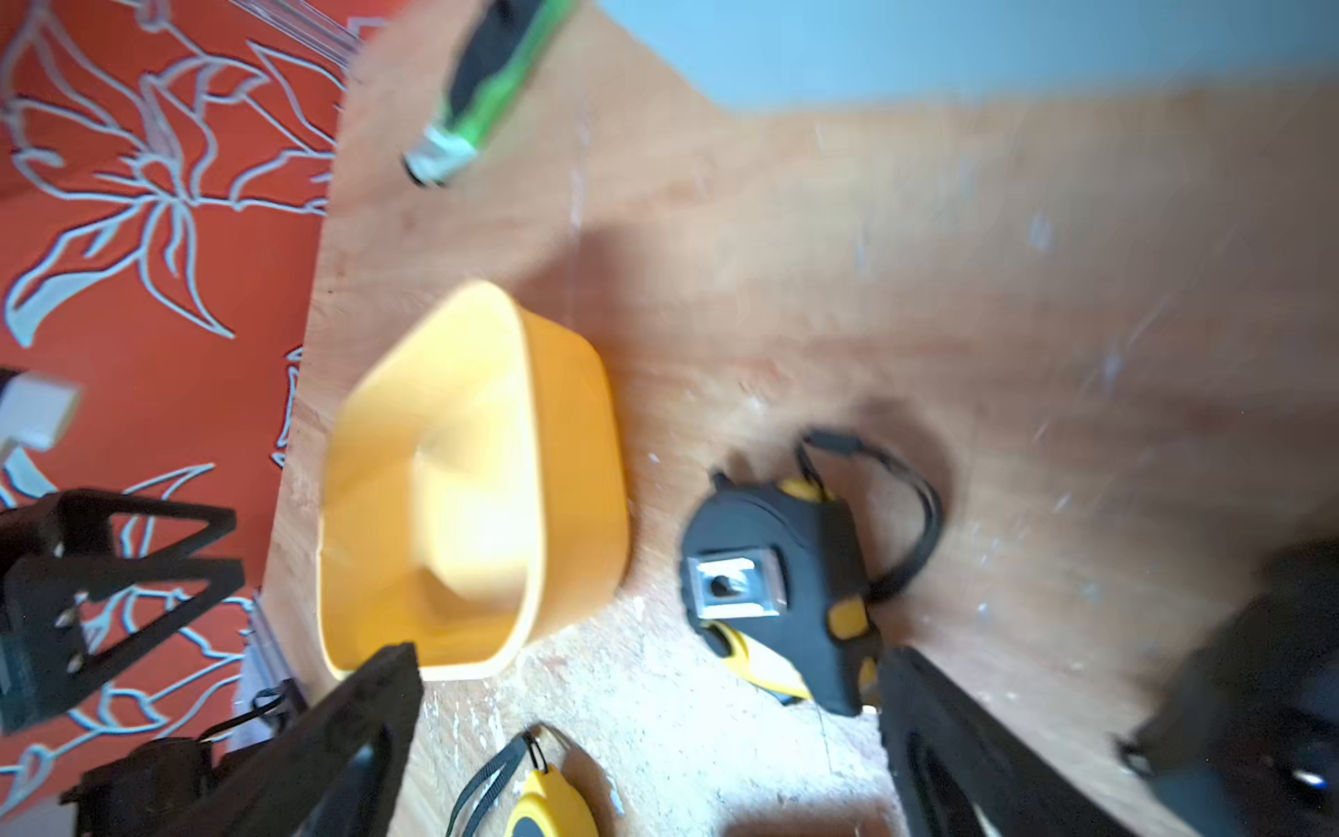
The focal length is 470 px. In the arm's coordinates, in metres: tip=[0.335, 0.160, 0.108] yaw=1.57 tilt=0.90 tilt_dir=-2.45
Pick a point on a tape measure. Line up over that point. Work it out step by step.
Tape measure: pixel (778, 588)
Where the gripper would land: (791, 617)
Gap right in the picture ≈ -0.004 m
Gap up in the picture ≈ 0.008 m
Picture right, in the arm's axes = (cos(yaw), sin(yaw)) = (cos(1.57), sin(1.57)) = (0.001, 1.000)
Picture up, in the arm's axes = (-sin(yaw), cos(yaw)) = (-1.000, 0.001)
Move = gap right × picture right + gap up × picture up = -0.004 × (0.001, 1.000) + 0.008 × (-1.000, 0.001) = (-0.008, -0.004) m
New position = tip + move = (0.335, 0.160) + (-0.008, -0.004) = (0.327, 0.156) m
Distance to move = √((-0.008)² + (-0.004)²) = 0.009 m
Lined up already (within 0.02 m)? 0.009 < 0.02, so yes
